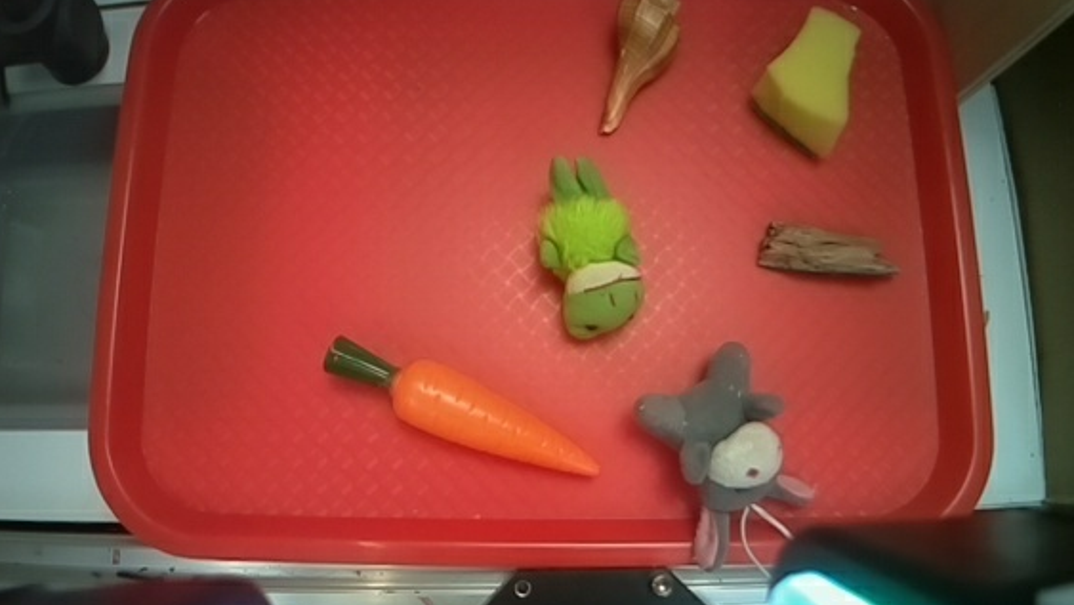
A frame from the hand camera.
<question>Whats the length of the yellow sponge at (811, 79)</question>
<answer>Approximately 6 cm</answer>
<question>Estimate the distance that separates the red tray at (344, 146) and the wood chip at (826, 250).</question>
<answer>Approximately 23 cm</answer>
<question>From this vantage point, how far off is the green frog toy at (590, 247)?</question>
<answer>Approximately 27 cm</answer>
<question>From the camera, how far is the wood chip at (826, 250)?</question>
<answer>Approximately 29 cm</answer>
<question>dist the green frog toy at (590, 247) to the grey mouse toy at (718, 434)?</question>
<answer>Approximately 9 cm</answer>
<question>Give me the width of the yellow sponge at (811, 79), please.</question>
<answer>Approximately 4 cm</answer>
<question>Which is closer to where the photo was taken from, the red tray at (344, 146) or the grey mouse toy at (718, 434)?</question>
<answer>The grey mouse toy</answer>
